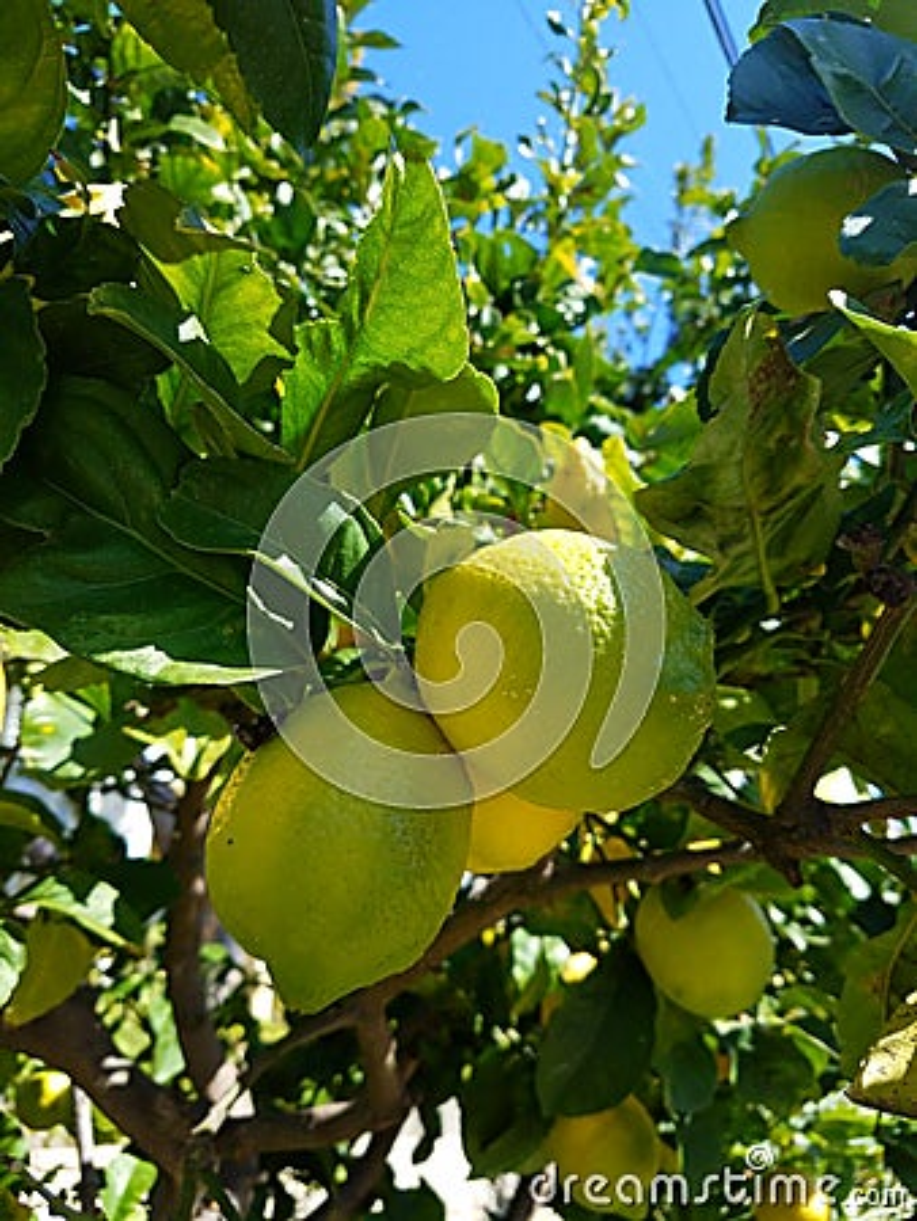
From the green leaf at column 381, row 318, how far is the citrus fruit at column 337, row 850? A rough figure will do. Answer in a sentence.
Answer:
They're about 13 cm apart.
What is the longest dimension of the cluster of lemon at column 408, row 850? A rough figure will do. Tell me briefly.
Answer:
Around 14 cm, longest side.
Width across the citrus fruit at column 337, row 850, please. A rough figure will do. Tell me briefly.
Answer:
6 cm wide.
